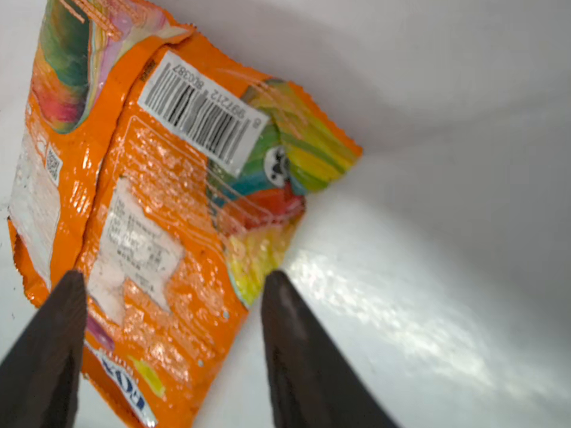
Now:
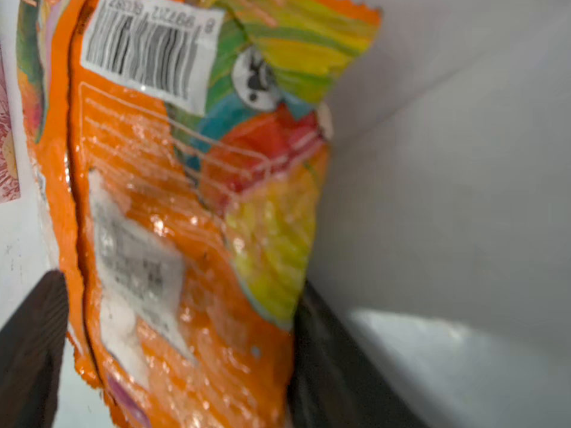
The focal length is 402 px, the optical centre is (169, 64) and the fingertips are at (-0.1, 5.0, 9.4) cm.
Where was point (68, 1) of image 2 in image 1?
[130, 45]
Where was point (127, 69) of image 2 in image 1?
[182, 124]
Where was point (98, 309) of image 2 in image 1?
[90, 267]
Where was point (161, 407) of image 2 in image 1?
[131, 337]
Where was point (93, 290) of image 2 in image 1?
[88, 252]
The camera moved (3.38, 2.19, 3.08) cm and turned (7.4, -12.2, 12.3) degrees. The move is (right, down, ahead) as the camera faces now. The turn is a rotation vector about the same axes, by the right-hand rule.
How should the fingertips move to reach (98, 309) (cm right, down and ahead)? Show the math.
Match in image 1: (90, 267)
Lens distortion: small
With the camera's turn undone = (90, 267) rotated by (-7.4, 12.2, -12.3) degrees = (227, 339)
Disparity in x = 227 - 98 = 129 px
Pixels from centre = 227 - 169 = 58 px
Depth = (focal length * move right - pixels from centre * move ahead) / disparity = (402 * 3.38 - 58 * 3.08) / 129 = (1358.76 - 178.64) / 129 = 1180.12 / 129 = 9.1 cm
Right of the camera: about -1.6 cm
Down from the camera: about 5.2 cm
From the fingertips = (right, down, depth) - fingertips = (-1.6, 5.2, 9.1) - (-0.1, 5.0, 9.4) = (-1.5, 0.2, -0.3) cm
Between the fingers? yes
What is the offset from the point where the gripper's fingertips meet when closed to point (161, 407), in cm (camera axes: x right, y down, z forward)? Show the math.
Match in image 1: (131, 337)
Lens distortion: small
With the camera's turn undone = (131, 337) rotated by (-7.4, 12.2, -12.3) degrees = (290, 419)
Disparity in x = 290 - 161 = 129 px
Pixels from centre = 290 - 169 = 121 px
Depth = (focal length * move right - pixels from centre * move ahead) / disparity = (402 * 3.38 - 121 * 3.08) / 129 = (1358.76 - 372.68) / 129 = 986.08 / 129 = 7.6 cm
Right of the camera: about -0.1 cm
Down from the camera: about 6.1 cm
From the fingertips = (right, down, depth) - fingertips = (-0.1, 6.1, 7.6) - (-0.1, 5.0, 9.4) = (0.0, 1.1, -1.8) cm
Between the fingers? yes
